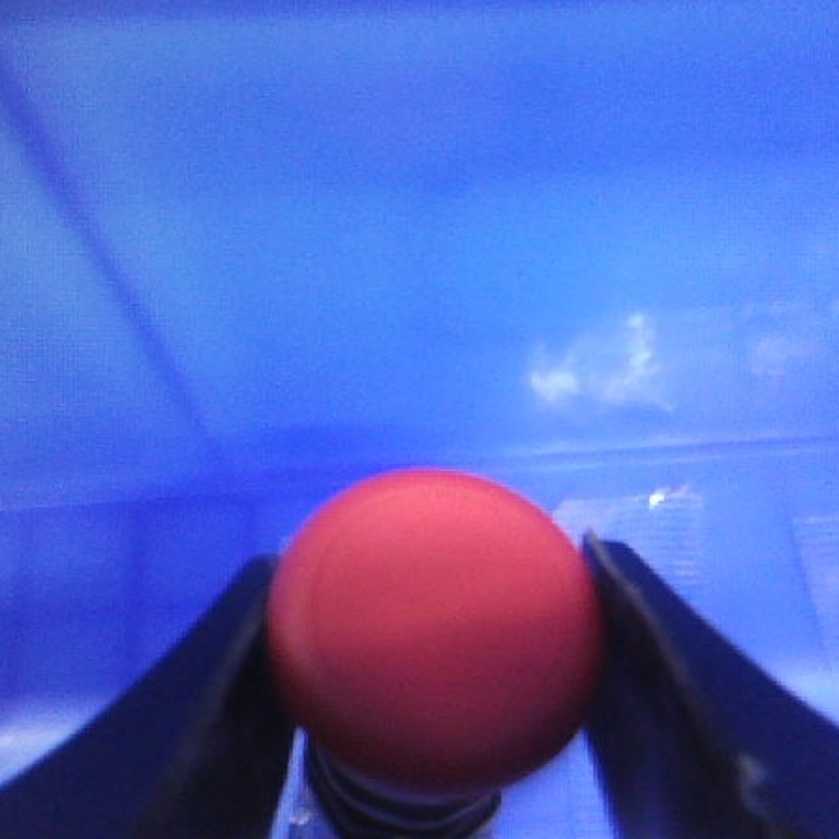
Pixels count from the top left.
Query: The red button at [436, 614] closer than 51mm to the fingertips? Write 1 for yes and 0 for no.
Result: 1
